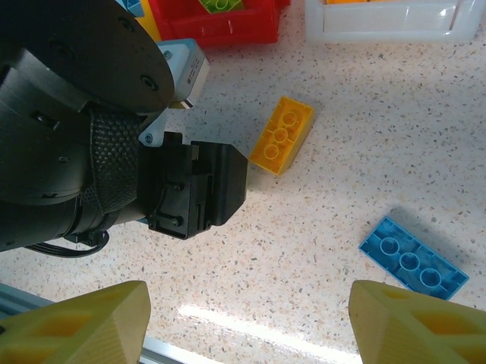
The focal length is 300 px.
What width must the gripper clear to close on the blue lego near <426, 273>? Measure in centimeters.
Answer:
3.0 cm
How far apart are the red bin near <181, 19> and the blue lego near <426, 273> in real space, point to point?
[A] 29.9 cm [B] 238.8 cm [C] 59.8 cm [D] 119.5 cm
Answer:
[A]
